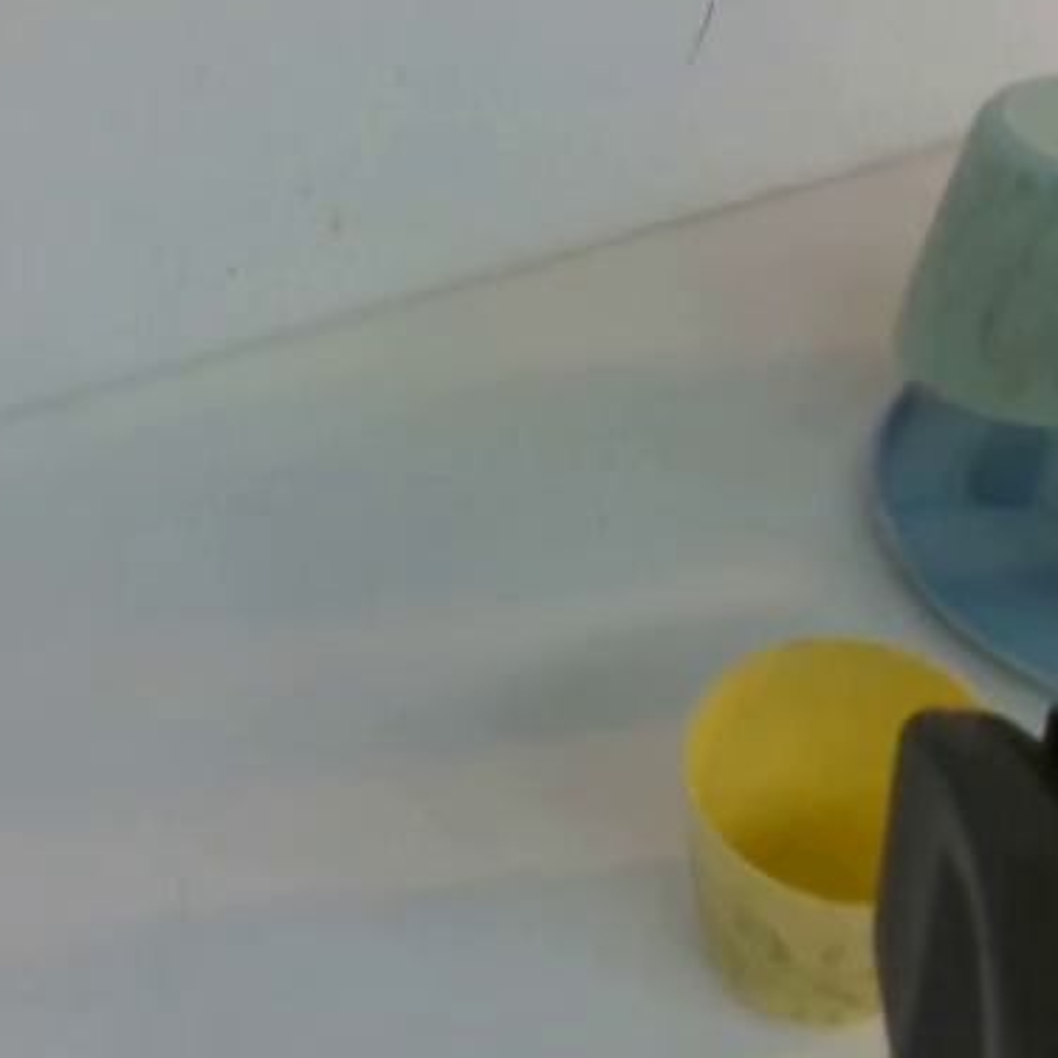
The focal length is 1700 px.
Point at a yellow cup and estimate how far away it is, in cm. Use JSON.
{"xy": [813, 830], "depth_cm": 48.2}
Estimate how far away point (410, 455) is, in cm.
63.3
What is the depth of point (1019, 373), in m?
0.521
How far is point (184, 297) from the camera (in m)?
0.658
